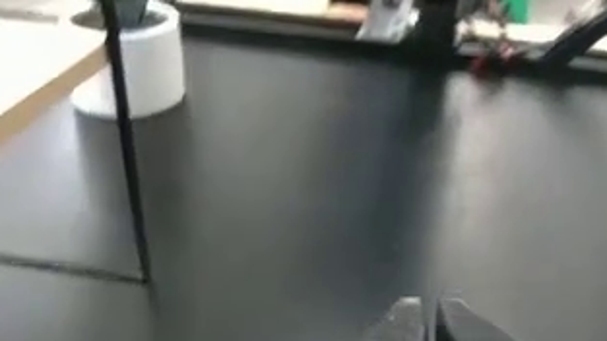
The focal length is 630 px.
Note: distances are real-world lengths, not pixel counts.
The distance separating the spot at pixel (130, 241) and the spot at pixel (41, 111) is roughly 17.1 centimeters.
Comparing the spot at pixel (177, 154) with the spot at pixel (402, 268), the object at greater depth is the spot at pixel (177, 154).
The depth at the spot at pixel (113, 173) is 50.2 centimeters.
Looking through the camera, the spot at pixel (394, 245) is about 42.8 centimeters away.
Comparing the spot at pixel (214, 2) and the spot at pixel (130, 241), the smaller distance from the camera belongs to the spot at pixel (130, 241).
Measured point to point, the spot at pixel (394, 245) and the spot at pixel (177, 154) are 20.3 centimeters apart.
